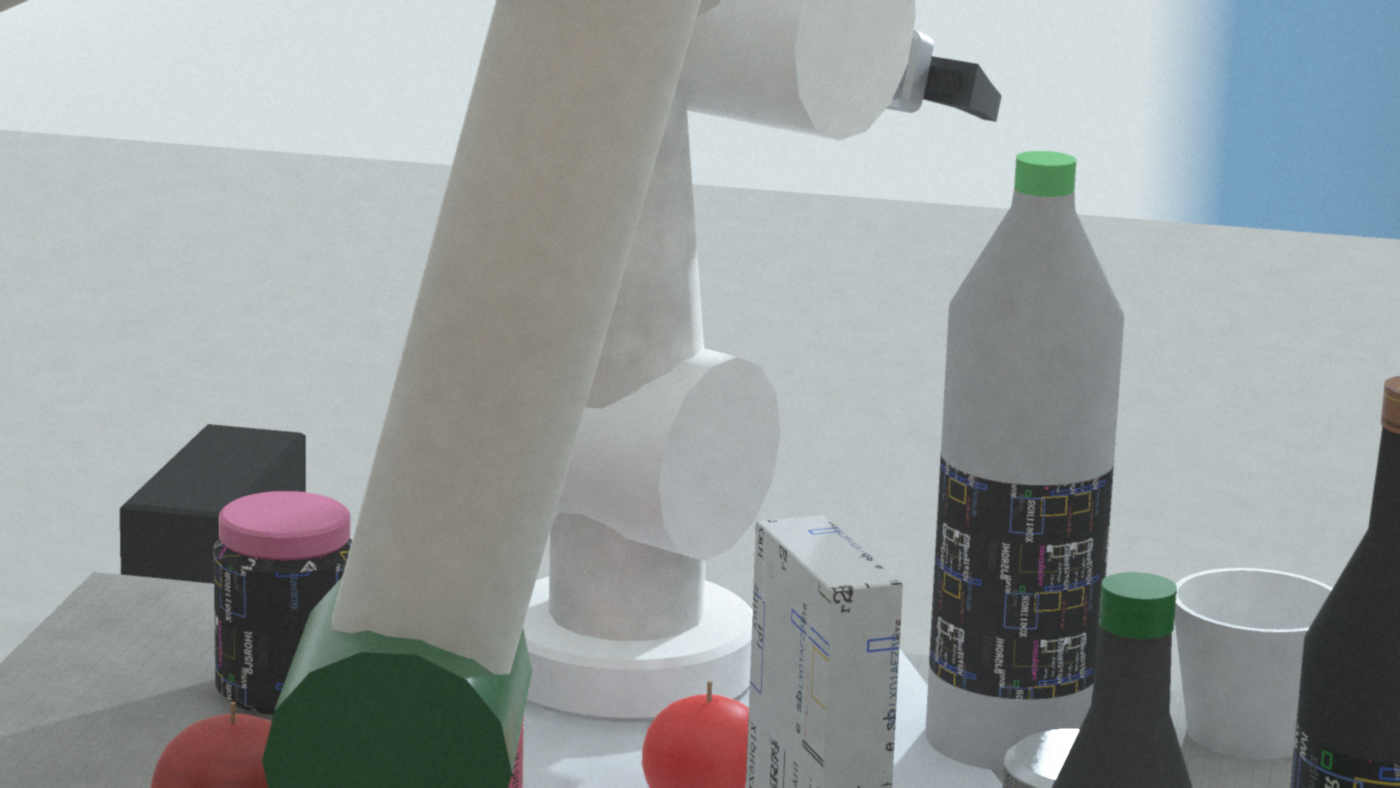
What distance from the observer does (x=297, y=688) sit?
1445 millimetres

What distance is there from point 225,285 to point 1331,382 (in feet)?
5.699

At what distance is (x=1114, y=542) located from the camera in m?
4.619

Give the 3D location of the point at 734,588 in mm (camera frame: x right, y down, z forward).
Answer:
(43, 243, 4415)

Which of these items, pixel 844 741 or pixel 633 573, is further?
pixel 633 573

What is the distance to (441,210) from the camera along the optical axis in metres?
1.434

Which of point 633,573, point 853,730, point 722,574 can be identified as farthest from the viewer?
point 722,574

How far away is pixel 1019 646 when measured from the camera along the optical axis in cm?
178.2

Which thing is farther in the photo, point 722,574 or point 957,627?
point 722,574

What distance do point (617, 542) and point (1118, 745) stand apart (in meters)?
0.484

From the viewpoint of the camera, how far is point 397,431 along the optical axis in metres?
1.446

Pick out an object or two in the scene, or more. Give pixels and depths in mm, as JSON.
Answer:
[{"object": "jar", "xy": [271, 587], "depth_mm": 1816}]

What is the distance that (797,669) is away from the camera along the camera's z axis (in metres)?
1.592

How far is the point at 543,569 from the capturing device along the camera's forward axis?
445.7 centimetres

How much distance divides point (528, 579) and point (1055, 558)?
0.389m

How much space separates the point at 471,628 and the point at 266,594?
38.3 centimetres

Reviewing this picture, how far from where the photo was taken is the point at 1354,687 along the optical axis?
1.452 metres

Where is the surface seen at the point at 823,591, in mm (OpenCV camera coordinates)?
(54, 87, 1555)
